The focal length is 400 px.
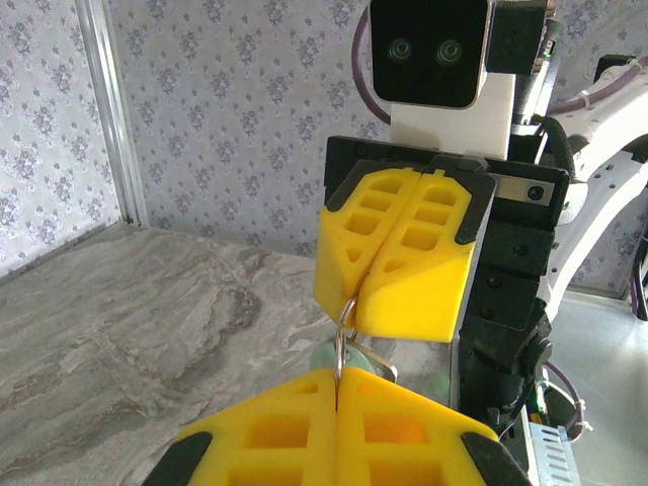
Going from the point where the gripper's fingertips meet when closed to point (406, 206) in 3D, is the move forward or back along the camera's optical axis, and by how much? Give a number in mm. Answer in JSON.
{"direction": "forward", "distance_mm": 38}

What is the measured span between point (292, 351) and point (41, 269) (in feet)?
1.59

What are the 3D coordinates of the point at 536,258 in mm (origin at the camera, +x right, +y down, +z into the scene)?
(84, 6, 160)

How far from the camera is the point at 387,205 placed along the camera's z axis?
0.13 m

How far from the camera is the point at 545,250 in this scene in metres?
0.16

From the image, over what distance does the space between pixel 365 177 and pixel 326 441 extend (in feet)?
0.33

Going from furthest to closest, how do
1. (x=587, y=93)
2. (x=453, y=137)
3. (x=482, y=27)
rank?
1. (x=587, y=93)
2. (x=453, y=137)
3. (x=482, y=27)

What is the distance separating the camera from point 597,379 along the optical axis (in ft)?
1.70

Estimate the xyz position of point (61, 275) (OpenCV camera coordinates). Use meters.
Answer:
(-0.457, 0.055, 0.671)

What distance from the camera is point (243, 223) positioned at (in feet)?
2.86

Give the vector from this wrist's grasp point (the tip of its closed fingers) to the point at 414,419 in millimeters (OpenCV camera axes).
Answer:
(14, -4, -23)

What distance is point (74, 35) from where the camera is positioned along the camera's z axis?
2.399ft

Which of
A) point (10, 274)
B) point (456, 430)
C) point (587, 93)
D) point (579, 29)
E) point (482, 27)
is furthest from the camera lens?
point (10, 274)

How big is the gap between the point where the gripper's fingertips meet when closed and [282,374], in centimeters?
43.6

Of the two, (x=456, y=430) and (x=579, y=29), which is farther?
(x=579, y=29)

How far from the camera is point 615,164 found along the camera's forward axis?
402 millimetres

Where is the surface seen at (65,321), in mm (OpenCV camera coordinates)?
(-382, 113, 569)

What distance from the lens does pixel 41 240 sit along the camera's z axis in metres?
0.73

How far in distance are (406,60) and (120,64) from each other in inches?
32.70

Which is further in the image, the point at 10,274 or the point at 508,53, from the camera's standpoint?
the point at 10,274

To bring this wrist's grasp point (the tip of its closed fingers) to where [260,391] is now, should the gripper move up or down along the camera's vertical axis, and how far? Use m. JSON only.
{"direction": "down", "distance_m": 0.143}

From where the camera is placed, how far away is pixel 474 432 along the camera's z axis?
0.06m

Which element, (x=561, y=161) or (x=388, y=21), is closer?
(x=388, y=21)

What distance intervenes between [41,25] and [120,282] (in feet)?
1.51

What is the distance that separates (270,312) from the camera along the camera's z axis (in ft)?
2.01

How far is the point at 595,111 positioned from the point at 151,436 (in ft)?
1.73

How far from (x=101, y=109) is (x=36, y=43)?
0.519 ft
